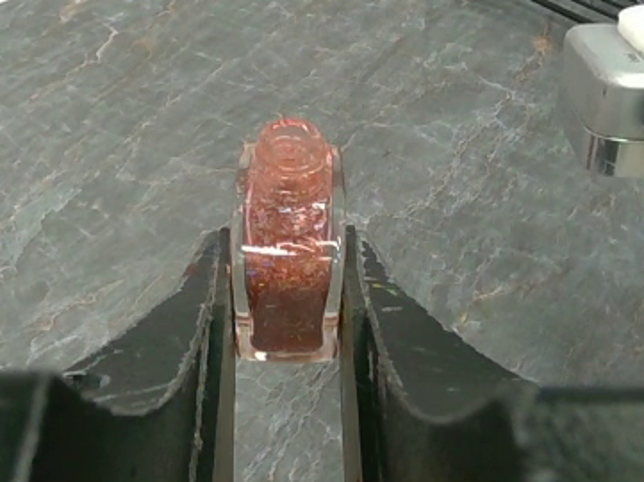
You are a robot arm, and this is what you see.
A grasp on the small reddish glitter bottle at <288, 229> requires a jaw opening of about 1.9 cm.
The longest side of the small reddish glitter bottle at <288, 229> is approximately 4.6 cm.
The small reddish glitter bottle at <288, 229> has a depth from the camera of 12.3 cm.
